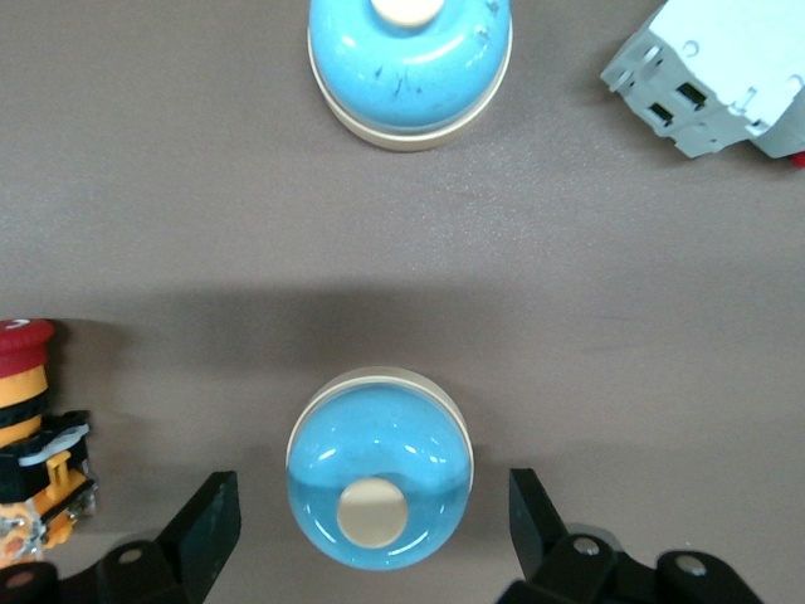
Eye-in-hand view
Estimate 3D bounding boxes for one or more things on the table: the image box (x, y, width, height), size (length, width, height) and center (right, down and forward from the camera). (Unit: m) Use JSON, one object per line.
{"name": "blue dome button", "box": [287, 367, 186, 203], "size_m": [0.055, 0.054, 0.039], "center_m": [-0.007, 0.051, 0.154]}

